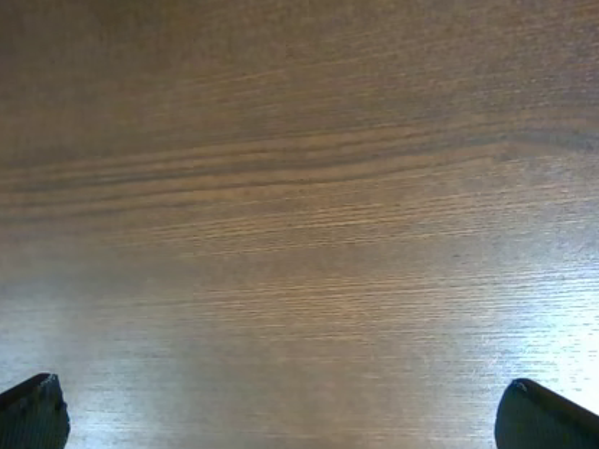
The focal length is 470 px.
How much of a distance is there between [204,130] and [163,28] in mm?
67

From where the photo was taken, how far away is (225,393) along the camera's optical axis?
33.5 cm

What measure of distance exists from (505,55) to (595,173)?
0.271 ft

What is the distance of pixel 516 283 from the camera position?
11.21 inches

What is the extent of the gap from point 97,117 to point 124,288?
0.120 m

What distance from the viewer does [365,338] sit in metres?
0.308

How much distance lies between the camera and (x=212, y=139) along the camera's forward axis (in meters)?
0.297

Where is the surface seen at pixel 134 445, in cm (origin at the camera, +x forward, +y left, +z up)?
(36.0, 12.9, -17.4)

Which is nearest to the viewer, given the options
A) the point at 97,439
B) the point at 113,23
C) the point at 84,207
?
the point at 113,23

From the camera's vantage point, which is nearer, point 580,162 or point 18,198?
point 580,162

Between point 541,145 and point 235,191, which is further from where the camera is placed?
point 235,191

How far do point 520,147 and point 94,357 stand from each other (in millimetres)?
325

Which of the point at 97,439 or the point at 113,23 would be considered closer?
the point at 113,23

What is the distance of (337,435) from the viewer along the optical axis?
0.327m

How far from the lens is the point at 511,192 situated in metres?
0.275

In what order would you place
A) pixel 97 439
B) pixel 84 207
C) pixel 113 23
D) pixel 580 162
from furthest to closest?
pixel 97 439 → pixel 84 207 → pixel 113 23 → pixel 580 162

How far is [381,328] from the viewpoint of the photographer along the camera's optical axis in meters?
0.305

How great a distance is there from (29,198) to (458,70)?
0.298 meters

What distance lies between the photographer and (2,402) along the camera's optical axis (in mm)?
74

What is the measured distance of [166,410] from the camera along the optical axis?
34.7 centimetres

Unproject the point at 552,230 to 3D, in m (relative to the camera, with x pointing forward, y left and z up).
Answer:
(0.275, -0.146, -0.003)

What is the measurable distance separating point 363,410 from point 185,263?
0.517ft

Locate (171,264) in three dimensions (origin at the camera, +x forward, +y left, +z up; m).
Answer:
(0.321, 0.089, -0.028)
